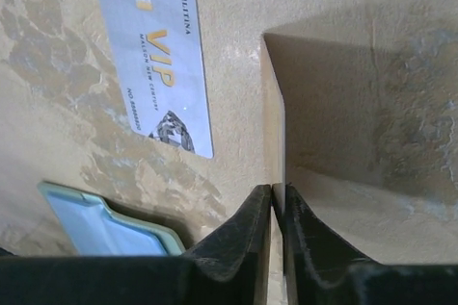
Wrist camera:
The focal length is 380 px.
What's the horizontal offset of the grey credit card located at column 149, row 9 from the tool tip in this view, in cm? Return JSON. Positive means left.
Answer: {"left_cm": 5.1}
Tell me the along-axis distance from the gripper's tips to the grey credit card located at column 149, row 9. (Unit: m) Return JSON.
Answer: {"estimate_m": 0.061}
